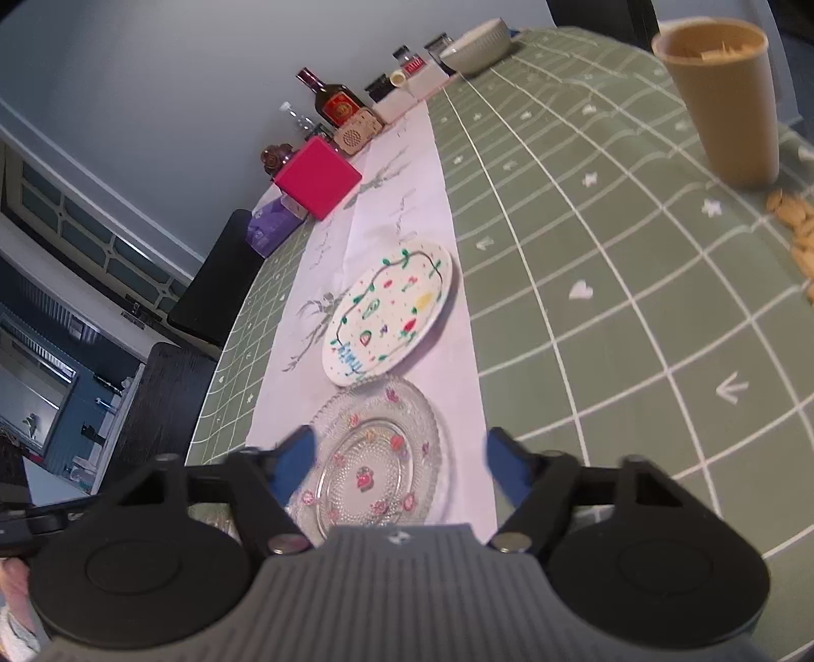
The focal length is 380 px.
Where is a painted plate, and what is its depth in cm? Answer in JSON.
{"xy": [391, 306], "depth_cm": 32.4}
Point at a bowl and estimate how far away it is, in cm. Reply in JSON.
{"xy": [487, 42], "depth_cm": 50.0}
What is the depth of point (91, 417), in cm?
175.4
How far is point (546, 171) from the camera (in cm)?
28.4
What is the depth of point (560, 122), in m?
0.307
